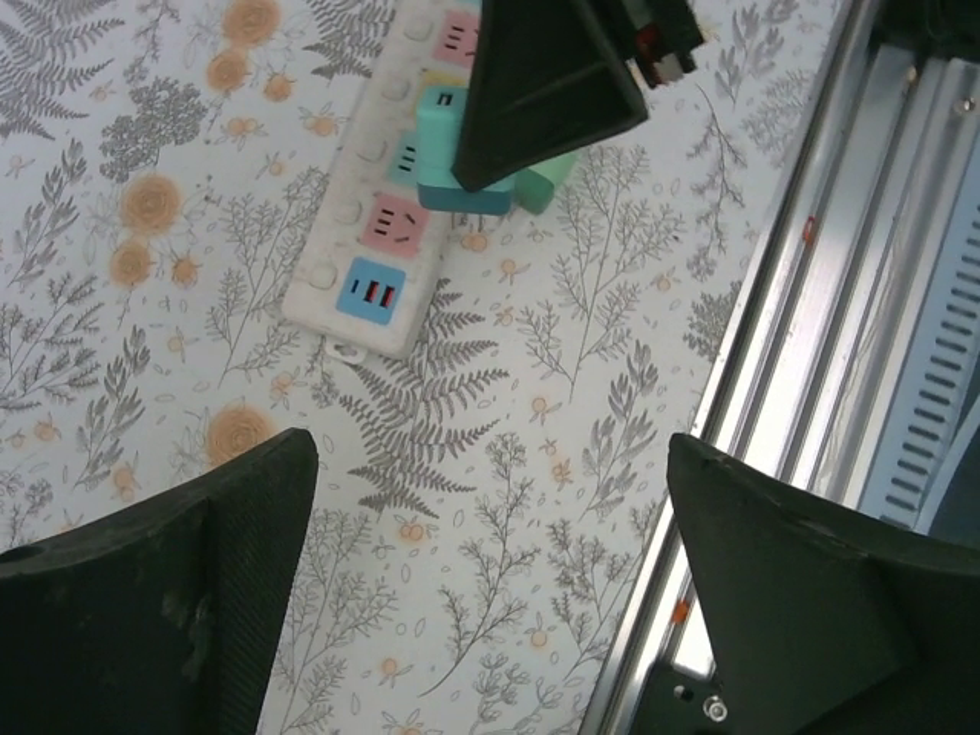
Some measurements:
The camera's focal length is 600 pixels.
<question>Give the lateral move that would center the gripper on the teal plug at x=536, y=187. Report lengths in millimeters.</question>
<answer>28mm right</answer>
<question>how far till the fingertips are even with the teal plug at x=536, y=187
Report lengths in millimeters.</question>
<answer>Around 237mm</answer>
